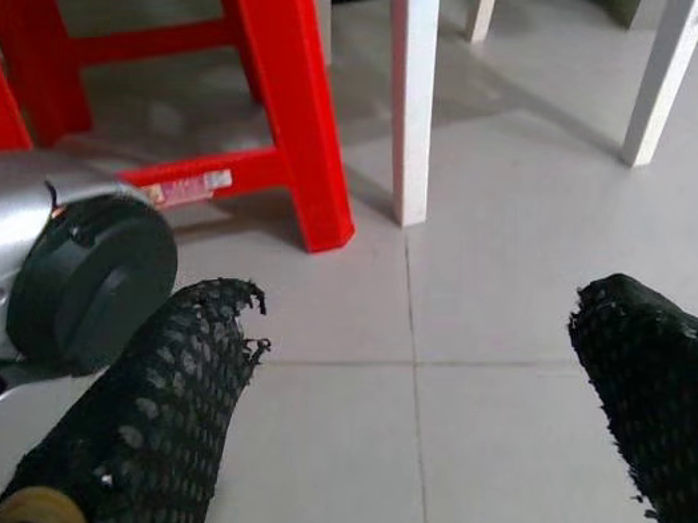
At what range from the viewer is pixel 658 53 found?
66.3cm

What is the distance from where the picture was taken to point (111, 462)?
0.060 meters

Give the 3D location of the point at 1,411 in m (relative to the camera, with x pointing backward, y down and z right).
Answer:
(-0.238, 0.065, -0.150)

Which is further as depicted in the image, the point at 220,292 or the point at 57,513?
the point at 220,292

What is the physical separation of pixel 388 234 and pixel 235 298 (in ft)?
1.880

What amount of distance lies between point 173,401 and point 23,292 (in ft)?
0.578

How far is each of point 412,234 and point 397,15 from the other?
247 millimetres

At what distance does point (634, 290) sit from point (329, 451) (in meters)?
0.415

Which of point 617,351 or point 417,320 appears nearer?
point 617,351

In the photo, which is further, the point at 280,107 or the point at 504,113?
the point at 504,113

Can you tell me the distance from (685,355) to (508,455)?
422 millimetres

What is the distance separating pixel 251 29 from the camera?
0.449 m

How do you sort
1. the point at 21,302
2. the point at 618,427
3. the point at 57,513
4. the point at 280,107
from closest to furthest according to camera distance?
the point at 57,513 < the point at 618,427 < the point at 21,302 < the point at 280,107

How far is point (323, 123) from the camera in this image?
21.18 inches

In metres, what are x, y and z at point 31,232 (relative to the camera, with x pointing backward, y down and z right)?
(-0.212, -0.011, -0.123)

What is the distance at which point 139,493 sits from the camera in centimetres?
6.1

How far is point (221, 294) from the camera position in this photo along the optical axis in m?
0.086

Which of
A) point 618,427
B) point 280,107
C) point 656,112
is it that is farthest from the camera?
point 656,112

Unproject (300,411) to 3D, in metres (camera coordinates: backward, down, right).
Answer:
(-0.495, 0.137, -0.045)

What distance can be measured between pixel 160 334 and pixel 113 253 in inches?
7.00

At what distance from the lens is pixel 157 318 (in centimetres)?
7.8

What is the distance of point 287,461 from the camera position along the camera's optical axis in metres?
0.461

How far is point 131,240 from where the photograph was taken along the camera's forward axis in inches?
9.57
